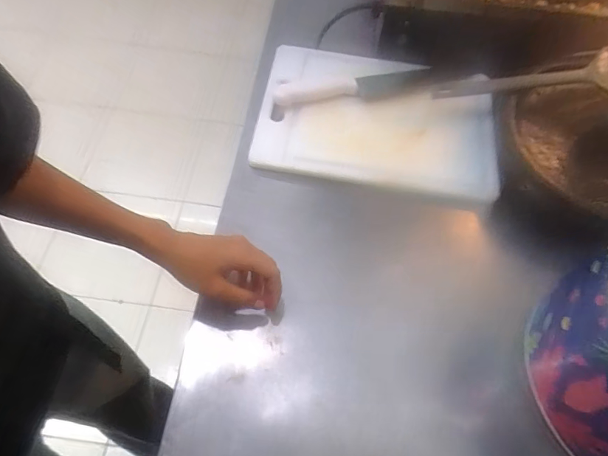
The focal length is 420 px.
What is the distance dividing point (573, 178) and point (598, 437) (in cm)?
31.5

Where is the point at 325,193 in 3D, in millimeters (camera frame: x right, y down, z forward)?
(30, -47, 577)

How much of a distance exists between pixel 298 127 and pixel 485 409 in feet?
1.621

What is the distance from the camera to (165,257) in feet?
1.327

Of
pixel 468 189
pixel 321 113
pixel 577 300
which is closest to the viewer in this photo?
pixel 577 300

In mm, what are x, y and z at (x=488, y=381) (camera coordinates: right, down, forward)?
(270, 223, 608)

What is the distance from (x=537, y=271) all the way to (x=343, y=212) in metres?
0.270

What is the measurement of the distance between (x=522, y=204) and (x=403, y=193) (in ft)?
0.501

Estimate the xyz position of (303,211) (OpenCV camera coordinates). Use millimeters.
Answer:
(-1, -23, 576)

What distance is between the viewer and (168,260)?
0.406 meters

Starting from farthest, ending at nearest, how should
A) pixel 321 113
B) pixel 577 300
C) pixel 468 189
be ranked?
1. pixel 321 113
2. pixel 468 189
3. pixel 577 300

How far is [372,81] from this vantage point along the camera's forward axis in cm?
63.7

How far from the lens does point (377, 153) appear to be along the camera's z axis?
1.941 ft

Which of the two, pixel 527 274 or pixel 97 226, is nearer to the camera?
pixel 97 226

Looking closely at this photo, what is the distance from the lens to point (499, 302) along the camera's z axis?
23.02 inches

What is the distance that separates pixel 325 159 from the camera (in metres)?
0.586

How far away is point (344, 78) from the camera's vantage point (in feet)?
2.071

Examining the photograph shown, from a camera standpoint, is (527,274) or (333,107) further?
(333,107)

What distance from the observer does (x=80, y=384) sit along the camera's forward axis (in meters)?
0.722

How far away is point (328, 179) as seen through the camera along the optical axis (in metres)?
0.581

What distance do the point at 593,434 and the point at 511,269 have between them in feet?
0.792

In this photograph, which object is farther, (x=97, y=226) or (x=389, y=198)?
(x=389, y=198)

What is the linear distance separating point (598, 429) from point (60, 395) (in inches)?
30.45
